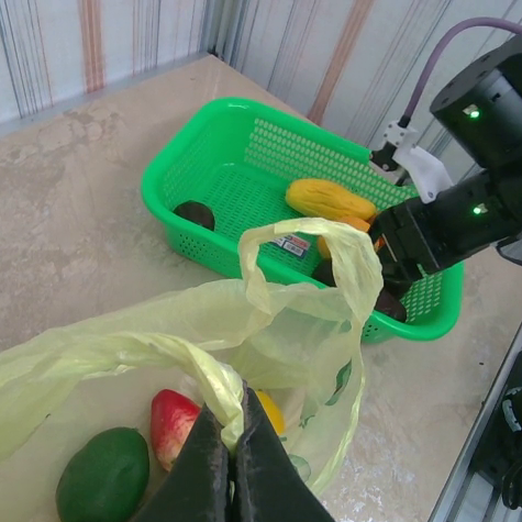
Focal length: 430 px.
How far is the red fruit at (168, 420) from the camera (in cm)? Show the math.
Real span: about 5.2 cm
Edges: (153, 449), (182, 395)
Span in pixels = sqrt((182 - 153)^2 + (449 - 395)^2) = 61 px
Distance from the camera = focal length * real span / span in pixels = 430 * 5.2 / 61 = 36.7 cm
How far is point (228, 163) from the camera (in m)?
0.649
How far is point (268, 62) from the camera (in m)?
0.844
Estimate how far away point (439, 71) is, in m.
0.656
